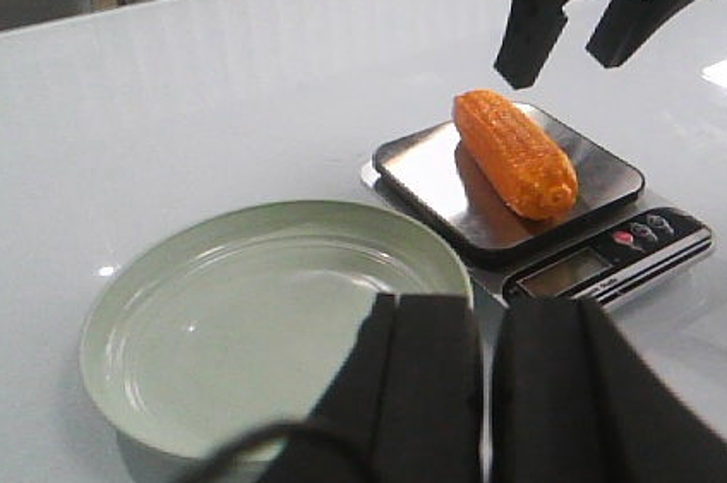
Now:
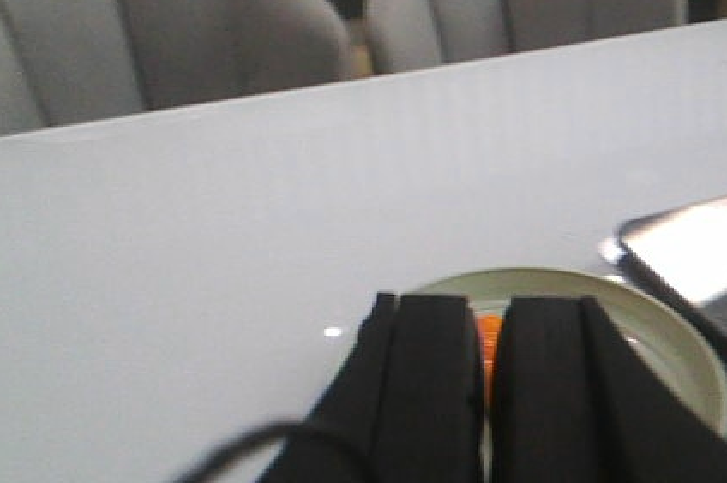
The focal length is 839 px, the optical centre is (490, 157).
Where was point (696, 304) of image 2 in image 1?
[448, 218]
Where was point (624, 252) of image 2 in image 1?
[382, 175]
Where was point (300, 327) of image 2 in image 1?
[55, 282]
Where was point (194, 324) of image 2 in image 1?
out of view
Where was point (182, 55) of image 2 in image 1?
out of view
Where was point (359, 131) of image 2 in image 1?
[106, 67]
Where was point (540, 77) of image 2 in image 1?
out of view
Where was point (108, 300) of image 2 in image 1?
out of view
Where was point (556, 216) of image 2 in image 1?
[320, 142]
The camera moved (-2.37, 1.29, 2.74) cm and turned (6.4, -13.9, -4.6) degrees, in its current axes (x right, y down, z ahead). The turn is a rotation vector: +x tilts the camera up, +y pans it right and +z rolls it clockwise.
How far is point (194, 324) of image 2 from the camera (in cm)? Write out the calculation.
Match in image 1: out of view, so can't triangulate
Depth by eye ≈ 52.4 cm
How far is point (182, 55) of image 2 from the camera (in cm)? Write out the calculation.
Match in image 1: out of view, so can't triangulate
Depth by eye ≈ 111.5 cm
